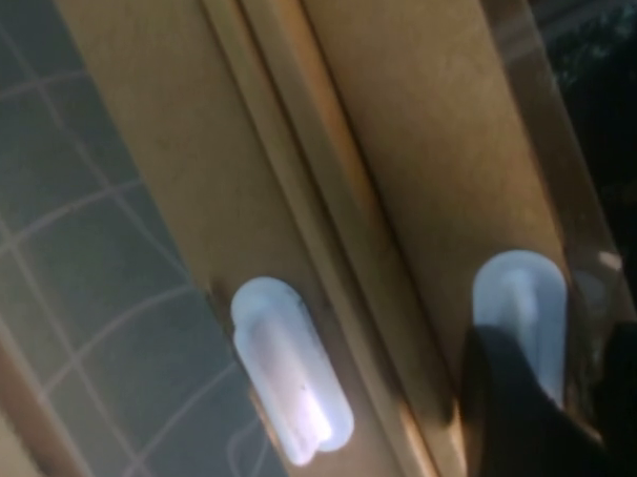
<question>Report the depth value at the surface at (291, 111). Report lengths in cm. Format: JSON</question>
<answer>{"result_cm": 10.6}</answer>
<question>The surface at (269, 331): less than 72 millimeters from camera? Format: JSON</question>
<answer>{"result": false}</answer>
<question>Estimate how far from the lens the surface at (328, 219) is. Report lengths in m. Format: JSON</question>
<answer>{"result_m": 0.109}</answer>
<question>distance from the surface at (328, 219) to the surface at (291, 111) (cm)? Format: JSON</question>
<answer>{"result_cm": 1.9}</answer>
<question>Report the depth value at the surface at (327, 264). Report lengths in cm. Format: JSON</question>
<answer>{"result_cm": 11.2}</answer>
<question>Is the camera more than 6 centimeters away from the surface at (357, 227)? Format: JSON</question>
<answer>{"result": true}</answer>
